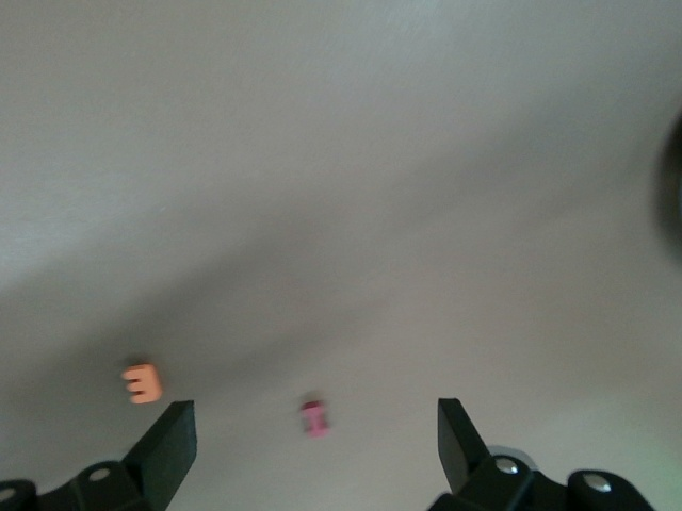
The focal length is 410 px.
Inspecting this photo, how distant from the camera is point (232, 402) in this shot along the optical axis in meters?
0.35

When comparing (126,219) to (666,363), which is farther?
(666,363)

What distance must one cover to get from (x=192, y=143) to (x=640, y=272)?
14.64 inches

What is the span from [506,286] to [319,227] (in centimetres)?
16.2

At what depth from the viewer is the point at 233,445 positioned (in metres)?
0.37

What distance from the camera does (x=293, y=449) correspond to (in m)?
0.37

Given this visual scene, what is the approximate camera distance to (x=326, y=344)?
343mm

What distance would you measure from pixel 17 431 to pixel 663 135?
1.875ft

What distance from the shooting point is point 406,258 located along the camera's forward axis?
1.064 feet

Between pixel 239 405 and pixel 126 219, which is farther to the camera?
pixel 239 405

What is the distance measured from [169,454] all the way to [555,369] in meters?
0.34

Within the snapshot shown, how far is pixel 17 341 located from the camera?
0.32 metres

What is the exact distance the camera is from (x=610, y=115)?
0.30m

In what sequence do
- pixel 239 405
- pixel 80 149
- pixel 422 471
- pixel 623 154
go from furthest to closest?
pixel 422 471
pixel 239 405
pixel 623 154
pixel 80 149

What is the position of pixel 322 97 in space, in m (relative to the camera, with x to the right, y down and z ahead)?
(-0.015, -0.110, 0.284)

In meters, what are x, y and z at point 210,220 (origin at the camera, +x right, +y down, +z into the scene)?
(-0.098, -0.027, 0.304)

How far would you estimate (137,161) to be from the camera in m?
0.29

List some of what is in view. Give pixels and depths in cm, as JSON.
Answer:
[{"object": "red letter", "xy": [313, 417], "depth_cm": 35.5}]
